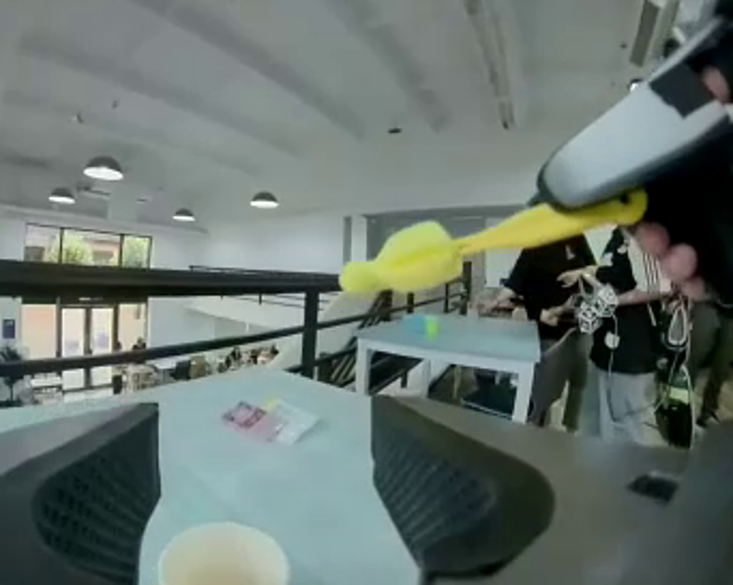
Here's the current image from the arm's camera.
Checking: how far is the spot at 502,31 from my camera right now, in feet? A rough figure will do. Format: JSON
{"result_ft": 9}
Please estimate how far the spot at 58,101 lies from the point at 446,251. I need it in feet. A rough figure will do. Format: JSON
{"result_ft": 18}
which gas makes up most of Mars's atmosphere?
Carbon dioxide
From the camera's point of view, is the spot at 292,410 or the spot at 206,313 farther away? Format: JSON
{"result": "spot at 206,313"}
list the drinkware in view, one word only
Cup
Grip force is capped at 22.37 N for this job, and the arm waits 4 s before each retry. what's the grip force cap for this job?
The grip force is capped at 22.37 N.
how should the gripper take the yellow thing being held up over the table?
Close on it gently and wait for the person's hand to let go before pulling away.
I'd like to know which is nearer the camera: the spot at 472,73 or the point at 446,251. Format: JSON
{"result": "point at 446,251"}
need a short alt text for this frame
A gripper's view of a pale table by a dark railing, with a hand holding out a yellow object and people standing in the background.
